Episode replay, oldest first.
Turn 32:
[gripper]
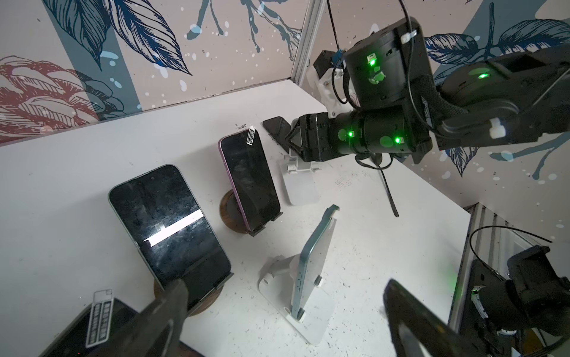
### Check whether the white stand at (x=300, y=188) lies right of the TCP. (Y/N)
Y.

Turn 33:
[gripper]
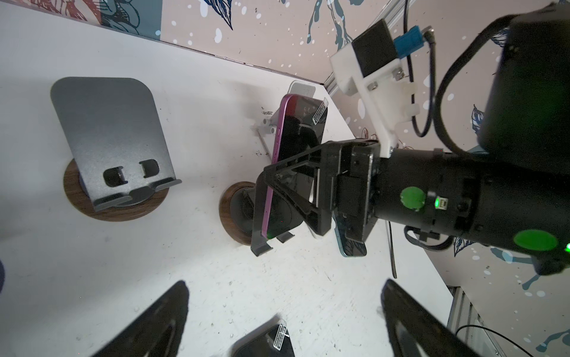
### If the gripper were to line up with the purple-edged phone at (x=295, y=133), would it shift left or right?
The lateral correction needed for the purple-edged phone at (x=295, y=133) is to the right.

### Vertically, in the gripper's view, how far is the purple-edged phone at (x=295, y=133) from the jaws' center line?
Relative to where the jaws point in the wrist view, the purple-edged phone at (x=295, y=133) is 3.2 centimetres up.

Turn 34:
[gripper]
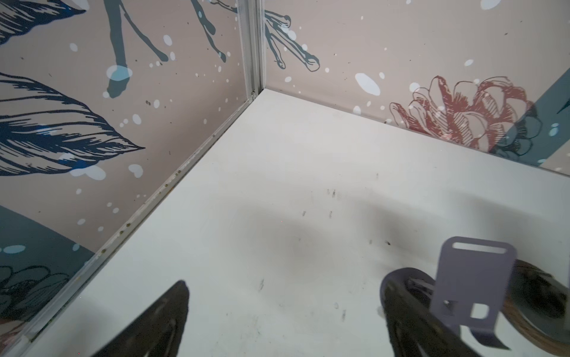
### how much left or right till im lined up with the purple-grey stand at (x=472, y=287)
The off-center distance of the purple-grey stand at (x=472, y=287) from the gripper centerline is 16.4 centimetres to the right.

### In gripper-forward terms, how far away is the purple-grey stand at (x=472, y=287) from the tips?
For the fingertips to be even with the purple-grey stand at (x=472, y=287), the arm must advance 5.0 centimetres.

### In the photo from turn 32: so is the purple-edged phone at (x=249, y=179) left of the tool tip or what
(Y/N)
Y.

